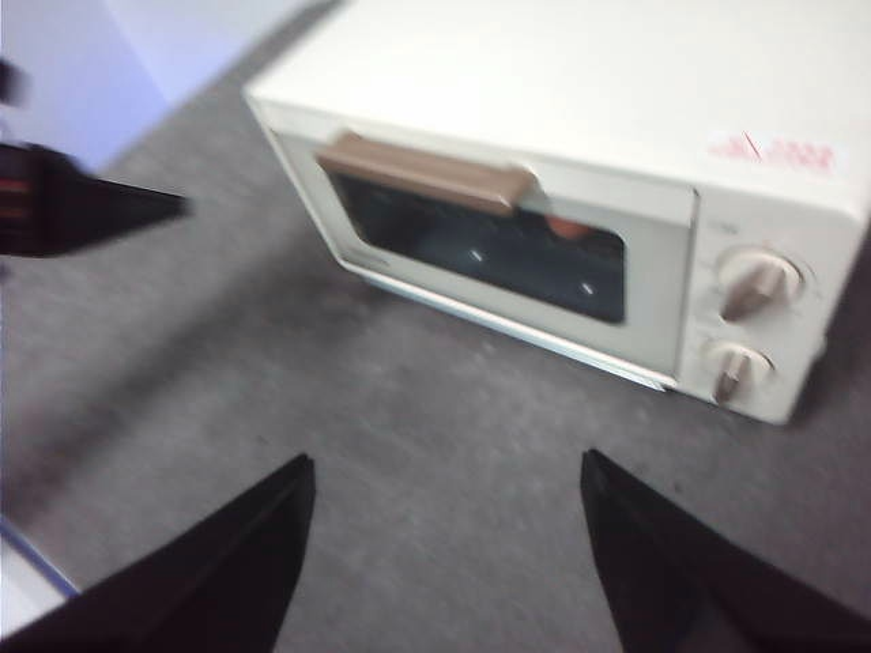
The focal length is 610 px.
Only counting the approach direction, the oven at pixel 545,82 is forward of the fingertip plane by 24.2 cm.
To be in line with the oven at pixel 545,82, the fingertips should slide 5.1 cm right.
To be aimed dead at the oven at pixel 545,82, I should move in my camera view up.
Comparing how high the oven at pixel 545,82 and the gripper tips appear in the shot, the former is higher.
